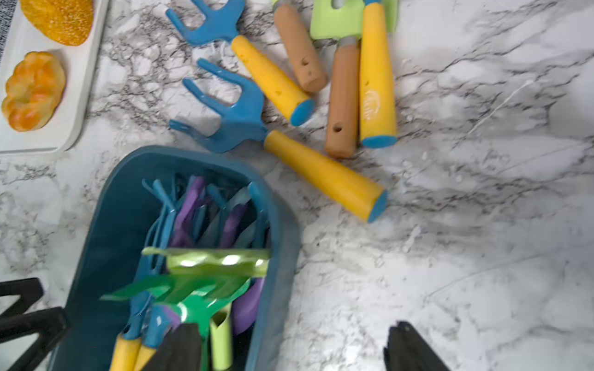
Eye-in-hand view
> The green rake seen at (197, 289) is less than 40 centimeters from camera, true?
Yep
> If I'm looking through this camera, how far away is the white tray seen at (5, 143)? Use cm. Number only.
44.7
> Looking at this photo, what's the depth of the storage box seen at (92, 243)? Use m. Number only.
0.238
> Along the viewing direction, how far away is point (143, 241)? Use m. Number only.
0.264
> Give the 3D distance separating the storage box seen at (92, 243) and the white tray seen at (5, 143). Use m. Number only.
0.357
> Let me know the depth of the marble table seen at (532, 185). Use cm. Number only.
19.7
